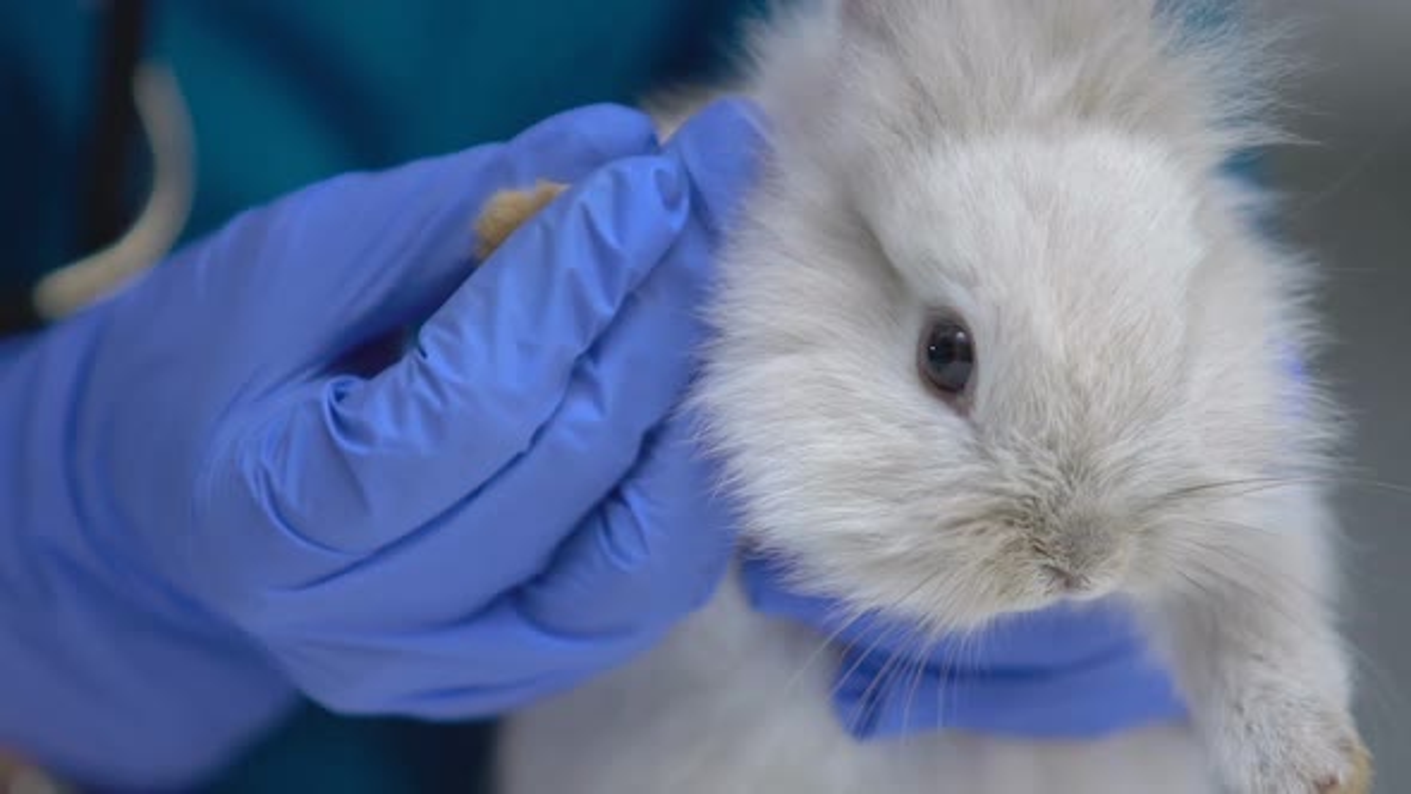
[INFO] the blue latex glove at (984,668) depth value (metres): 0.319
